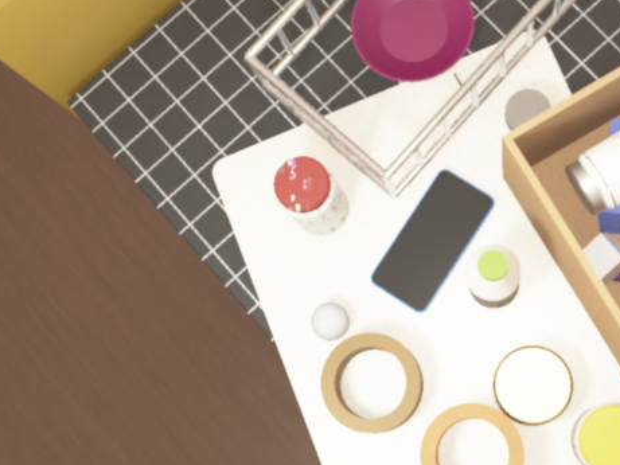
Is pixel (19, 67) less than 3100 millimetres away from where the picture was taken? Return a boolean.
=> true
how far away is pixel (307, 40) from the can seen at (533, 385)
Report lengths in millimeters.
=> approx. 471 millimetres
Where along the depth axis is the can seen at (533, 385), counting from the camera in millimeters?
=> approx. 1140 millimetres
Could you estimate how far pixel (342, 346) is from the camera in millimeters?
=> approx. 1170 millimetres
How much distance separates the camera from pixel (322, 137) in millimeters?
=> approx. 1257 millimetres
